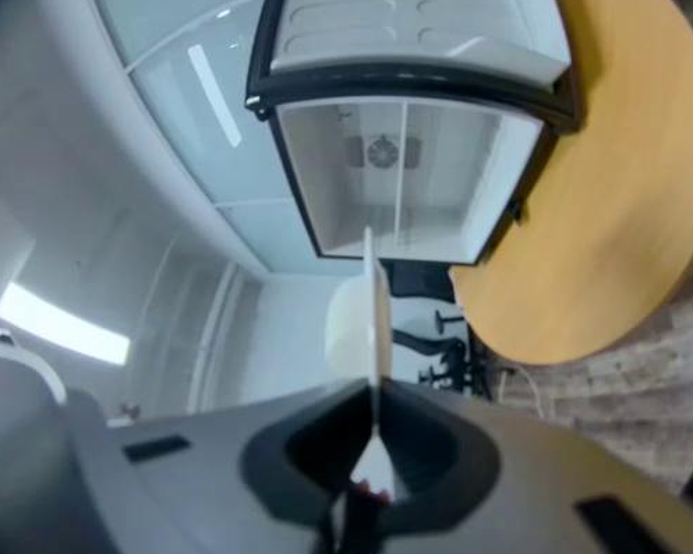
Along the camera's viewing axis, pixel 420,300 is 199.7 centimetres out.
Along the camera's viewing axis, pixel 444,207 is 57.7 centimetres out.
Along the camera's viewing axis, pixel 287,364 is 198.8 centimetres out.
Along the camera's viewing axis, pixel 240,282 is 228.3 centimetres out.
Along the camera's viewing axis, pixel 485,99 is 16.9 centimetres out.
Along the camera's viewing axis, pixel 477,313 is 51.4 centimetres out.
